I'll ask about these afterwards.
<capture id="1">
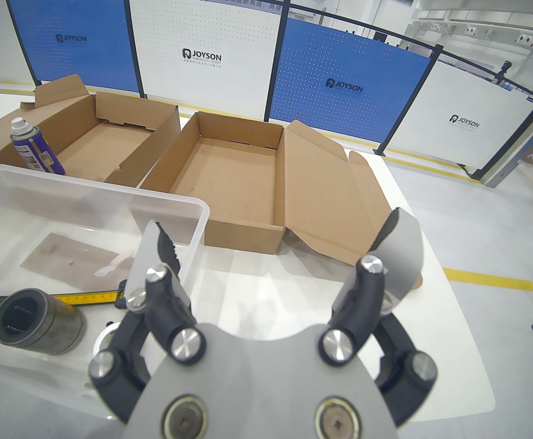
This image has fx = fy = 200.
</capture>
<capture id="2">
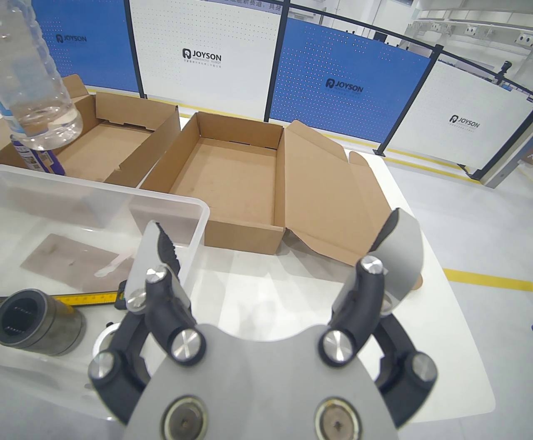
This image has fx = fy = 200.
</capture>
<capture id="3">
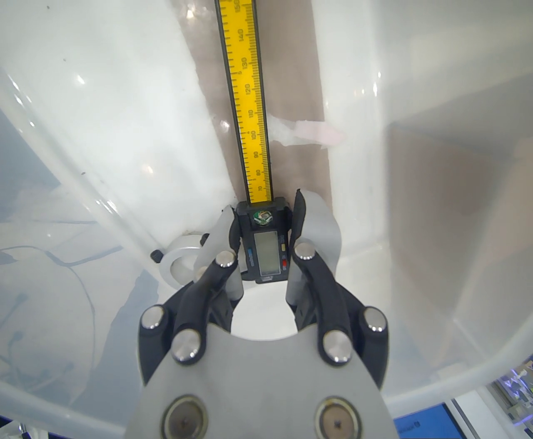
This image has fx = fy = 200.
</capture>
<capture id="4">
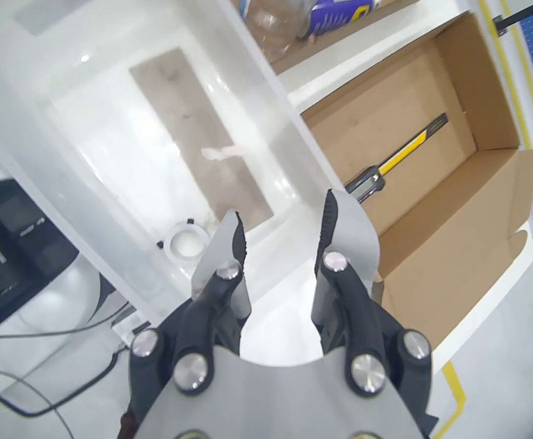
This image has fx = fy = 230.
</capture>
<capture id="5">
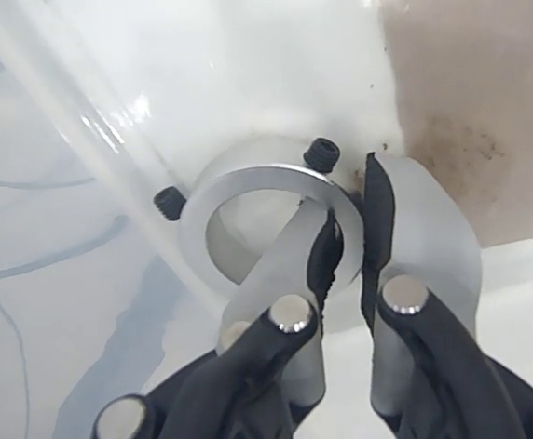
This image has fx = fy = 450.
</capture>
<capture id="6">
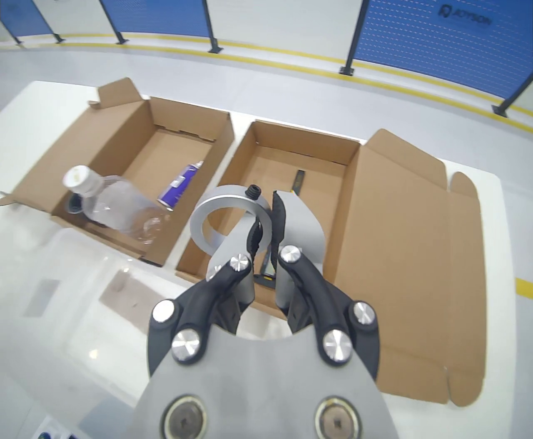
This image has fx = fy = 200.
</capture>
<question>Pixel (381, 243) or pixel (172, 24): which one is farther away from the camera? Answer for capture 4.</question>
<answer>Pixel (381, 243)</answer>
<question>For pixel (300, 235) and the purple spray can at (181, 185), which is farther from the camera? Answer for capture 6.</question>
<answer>The purple spray can at (181, 185)</answer>
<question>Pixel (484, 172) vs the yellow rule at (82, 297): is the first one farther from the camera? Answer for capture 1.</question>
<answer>Yes</answer>
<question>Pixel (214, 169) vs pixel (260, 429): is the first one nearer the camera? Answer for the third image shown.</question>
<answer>No</answer>
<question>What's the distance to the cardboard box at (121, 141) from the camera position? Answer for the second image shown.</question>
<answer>Roughly 44.5 cm</answer>
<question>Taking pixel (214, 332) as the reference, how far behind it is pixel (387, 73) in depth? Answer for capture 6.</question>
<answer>Roughly 177.0 cm</answer>
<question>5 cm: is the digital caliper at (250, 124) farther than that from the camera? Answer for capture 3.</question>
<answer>Yes</answer>
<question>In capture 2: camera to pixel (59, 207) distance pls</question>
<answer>Roughly 26.4 cm</answer>
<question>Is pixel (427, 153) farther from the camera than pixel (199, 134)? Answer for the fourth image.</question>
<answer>Yes</answer>
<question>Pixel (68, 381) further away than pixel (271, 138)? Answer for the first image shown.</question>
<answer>No</answer>
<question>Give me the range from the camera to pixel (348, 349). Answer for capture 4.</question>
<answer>Roughly 6.1 cm</answer>
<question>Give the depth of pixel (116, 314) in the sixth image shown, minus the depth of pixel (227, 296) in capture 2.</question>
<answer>4.6 cm</answer>
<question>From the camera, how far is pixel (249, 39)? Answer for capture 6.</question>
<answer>Roughly 202.8 cm</answer>
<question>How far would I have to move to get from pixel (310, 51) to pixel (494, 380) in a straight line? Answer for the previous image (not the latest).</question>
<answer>Roughly 7.7 cm</answer>
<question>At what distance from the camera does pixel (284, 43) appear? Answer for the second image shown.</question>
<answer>Roughly 183.4 cm</answer>
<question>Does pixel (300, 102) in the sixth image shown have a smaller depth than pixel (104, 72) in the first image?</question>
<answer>Yes</answer>
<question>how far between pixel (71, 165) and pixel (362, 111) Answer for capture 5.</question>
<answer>Roughly 7.9 cm</answer>
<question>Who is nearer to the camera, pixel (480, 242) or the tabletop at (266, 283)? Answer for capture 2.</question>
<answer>The tabletop at (266, 283)</answer>
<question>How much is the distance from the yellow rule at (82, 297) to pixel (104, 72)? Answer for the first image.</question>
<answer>Roughly 307.8 cm</answer>
